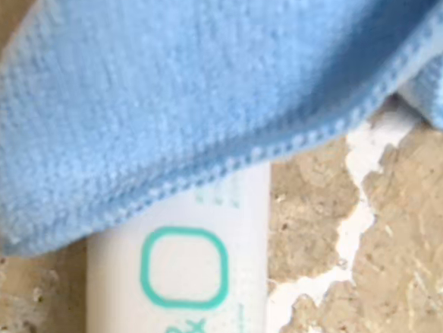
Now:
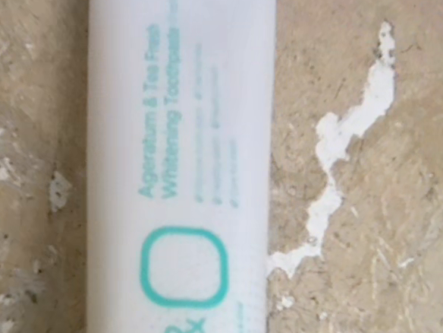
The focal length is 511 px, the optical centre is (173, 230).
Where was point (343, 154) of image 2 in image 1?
[376, 166]
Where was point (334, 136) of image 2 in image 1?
[367, 146]
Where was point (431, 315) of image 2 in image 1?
out of view
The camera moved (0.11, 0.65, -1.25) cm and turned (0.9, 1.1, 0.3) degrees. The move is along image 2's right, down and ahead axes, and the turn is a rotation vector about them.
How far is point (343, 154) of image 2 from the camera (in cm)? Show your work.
Match in image 1: (376, 166)
Lens distortion: small, but non-square pixels can throw off triangulation
Estimated depth ≈ 14.2 cm
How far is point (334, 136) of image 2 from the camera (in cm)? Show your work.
Match in image 1: (367, 146)
Lens distortion: small, but non-square pixels can throw off triangulation
Estimated depth ≈ 14.3 cm
